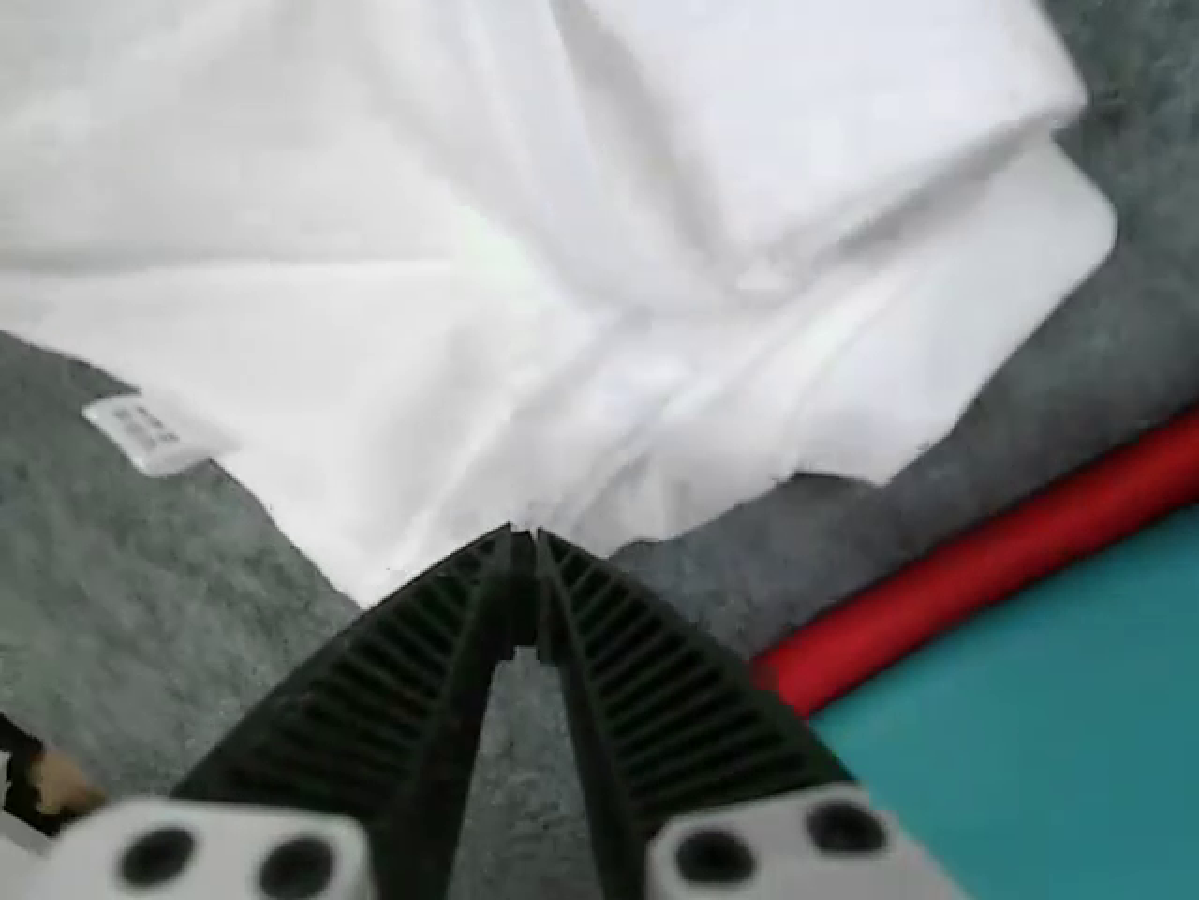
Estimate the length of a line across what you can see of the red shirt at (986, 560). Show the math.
Actual size ≈ 1.3 cm
Edges: (970, 531), (1007, 596)
Size in the image = √((1007 - 970)² + (596 - 531)²) = 75 px
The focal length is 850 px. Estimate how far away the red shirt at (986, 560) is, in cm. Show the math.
Distance = focal length · actual size / size in the image = 850 · 1.3 / 75 = 14.7 cm
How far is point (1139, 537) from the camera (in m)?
0.15
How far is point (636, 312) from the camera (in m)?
0.14
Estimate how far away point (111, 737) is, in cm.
23.3
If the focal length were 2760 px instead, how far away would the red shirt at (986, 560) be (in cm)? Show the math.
Distance = focal length · actual size / size in the image = 2760 · 1.3 / 75 = 47.8 cm
